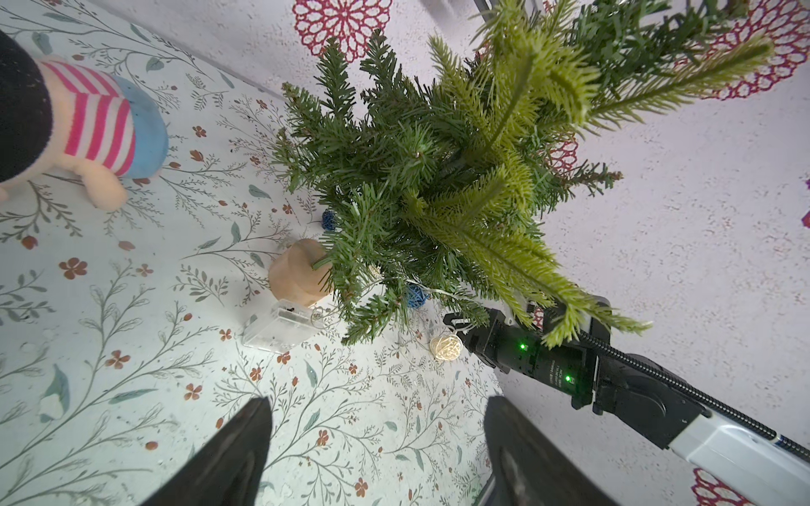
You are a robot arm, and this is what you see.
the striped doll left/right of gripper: left
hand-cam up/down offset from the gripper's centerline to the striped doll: up 2.9 in
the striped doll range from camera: 8.7 in
